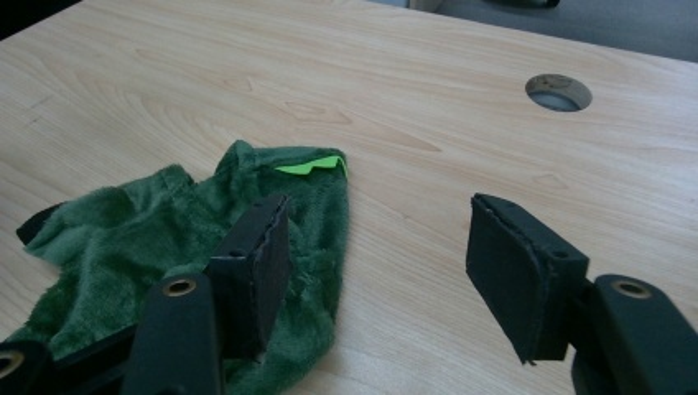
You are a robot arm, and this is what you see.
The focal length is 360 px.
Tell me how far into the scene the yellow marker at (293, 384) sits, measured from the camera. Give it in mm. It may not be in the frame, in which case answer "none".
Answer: none
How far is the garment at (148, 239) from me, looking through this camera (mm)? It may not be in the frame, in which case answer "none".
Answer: 194 millimeters
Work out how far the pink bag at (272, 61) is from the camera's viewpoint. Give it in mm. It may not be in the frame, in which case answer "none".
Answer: none
